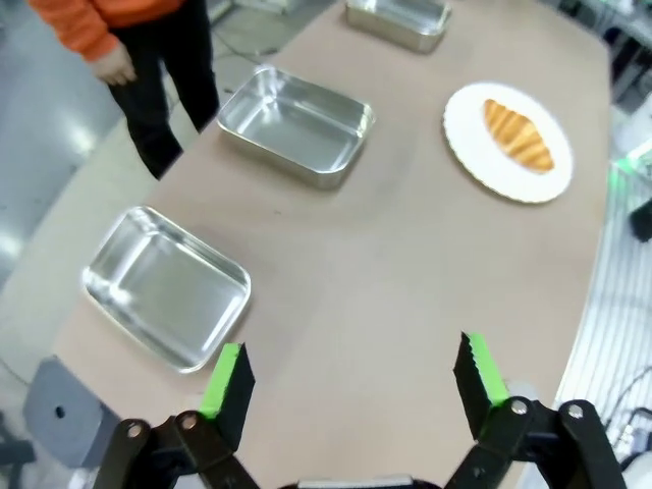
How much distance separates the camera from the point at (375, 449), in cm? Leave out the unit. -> 36.3
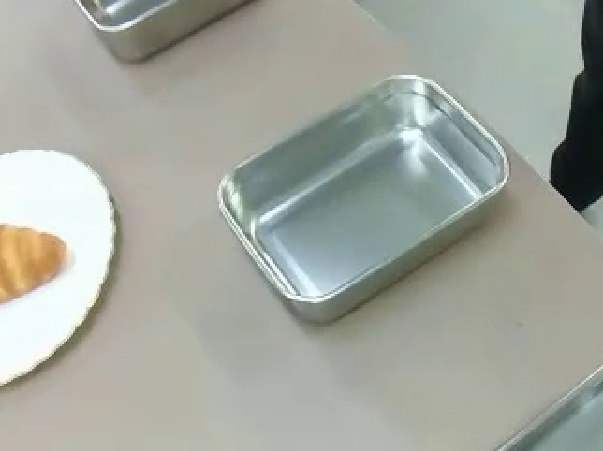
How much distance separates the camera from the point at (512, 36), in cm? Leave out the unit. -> 182.4
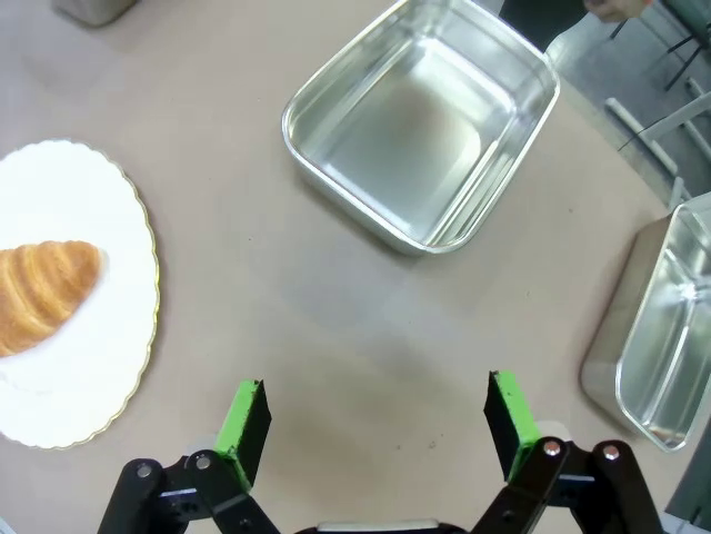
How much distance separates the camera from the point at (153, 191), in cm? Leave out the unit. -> 24.8
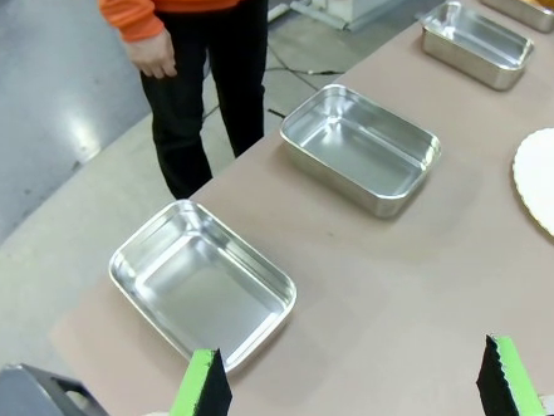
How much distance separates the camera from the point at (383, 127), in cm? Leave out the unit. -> 59.0
